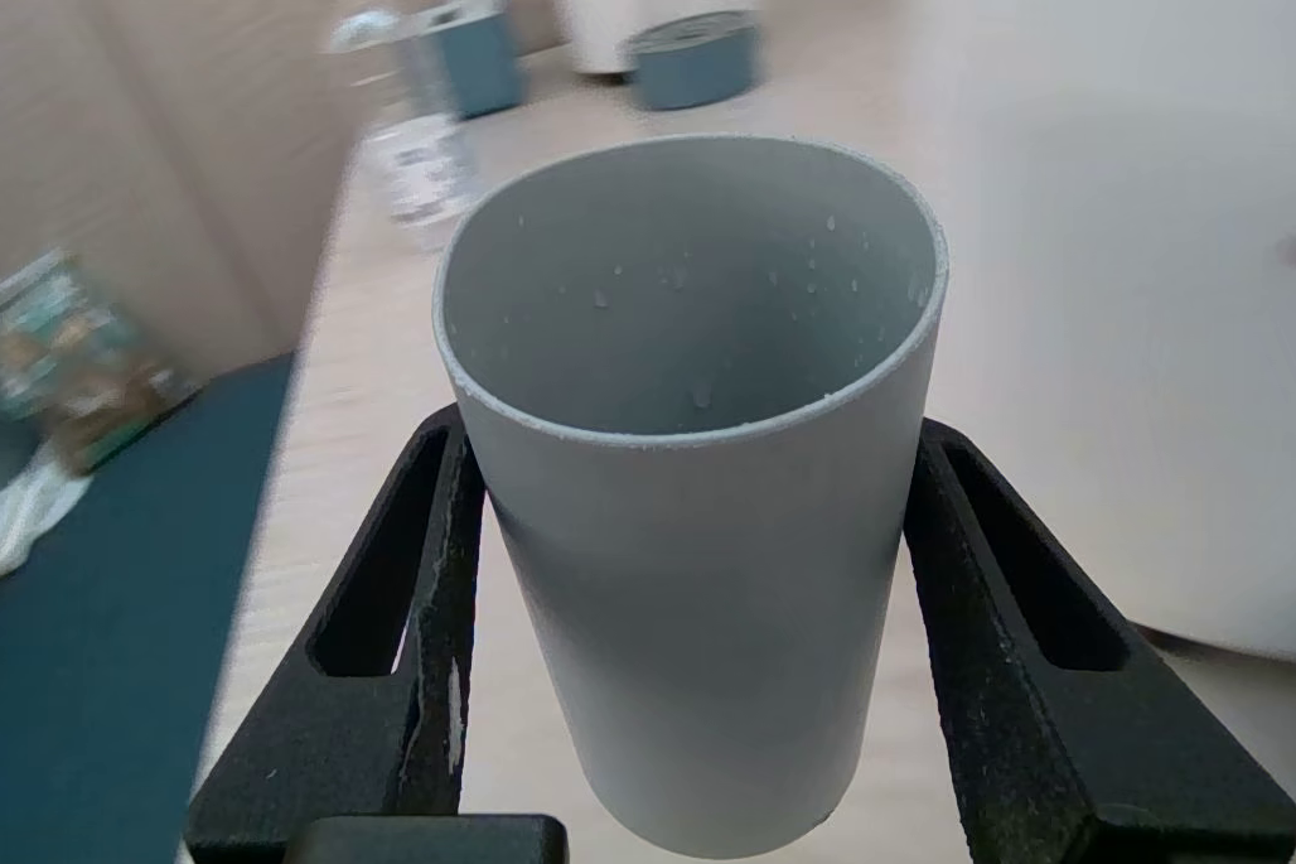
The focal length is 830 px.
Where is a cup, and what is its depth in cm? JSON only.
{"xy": [690, 566], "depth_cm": 9.2}
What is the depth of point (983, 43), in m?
0.186
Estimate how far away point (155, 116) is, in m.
1.031
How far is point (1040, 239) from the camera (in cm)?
19.7
